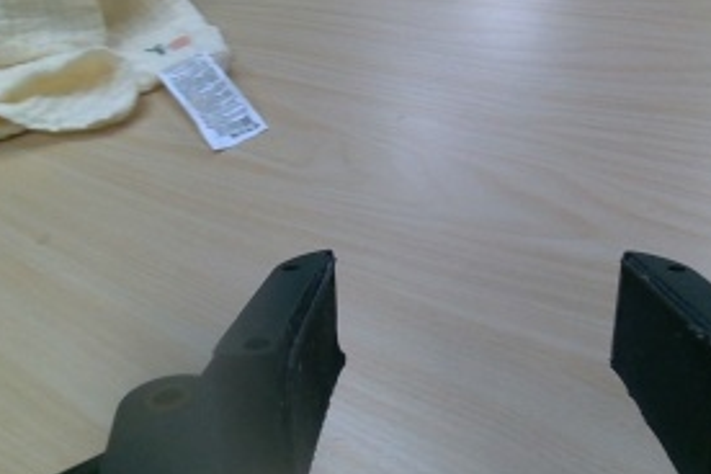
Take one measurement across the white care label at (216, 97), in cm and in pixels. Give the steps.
Actual span ≈ 2.7 cm
Edge pixels: (191, 116), (233, 86)
Span in the image = √((233 − 191)² + (116 − 86)²) = 52 px
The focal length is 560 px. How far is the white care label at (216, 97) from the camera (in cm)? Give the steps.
Distance from the camera = focal length × actual span ÷ span in the image = 560 × 2.7 ÷ 52 = 29.1 cm
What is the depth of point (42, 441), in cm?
16.3
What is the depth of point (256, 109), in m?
0.28
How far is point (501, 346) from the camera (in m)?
0.17
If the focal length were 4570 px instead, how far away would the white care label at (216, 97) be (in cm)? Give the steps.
Distance from the camera = focal length × actual span ÷ span in the image = 4570 × 2.7 ÷ 52 = 237.3 cm
